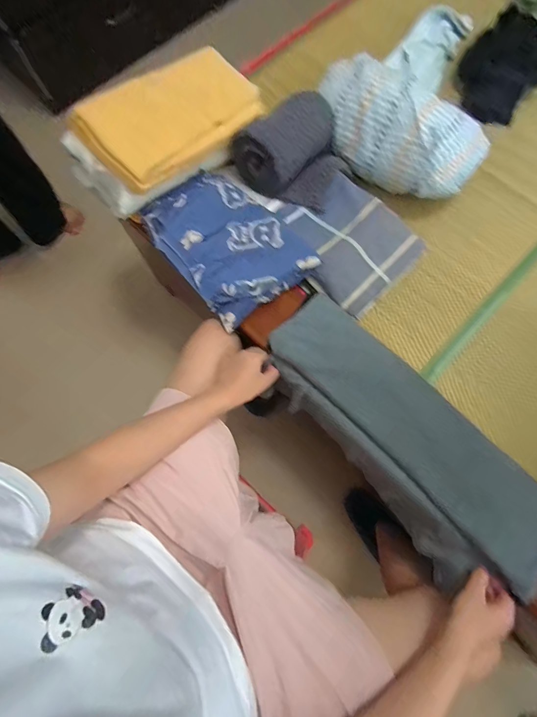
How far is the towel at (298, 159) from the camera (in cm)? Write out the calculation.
Endpoints: (239, 176), (332, 113)
Physical size ≈ 21.1 cm
Size in pixels = √((332 - 239)² + (176 - 113)²) = 112 px
Focal length ≈ 350 px
Depth = focal length · physical size / size in pixels = 350 · 21.1 / 112 = 65.9 cm
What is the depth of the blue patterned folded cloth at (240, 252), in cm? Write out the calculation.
Endpoints: (181, 184), (277, 296)
Physical size ≈ 25.6 cm
Size in pixels = √((277 - 181)² + (296 - 184)²) = 148 px
Depth = focal length · physical size / size in pixels = 350 · 25.6 / 148 = 60.5 cm
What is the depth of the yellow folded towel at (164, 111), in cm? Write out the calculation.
Endpoints: (95, 157), (241, 73)
Physical size ≈ 28.4 cm
Size in pixels = √((241 - 95)² + (157 - 73)²) = 168 px
Depth = focal length · physical size / size in pixels = 350 · 28.4 / 168 = 59.2 cm
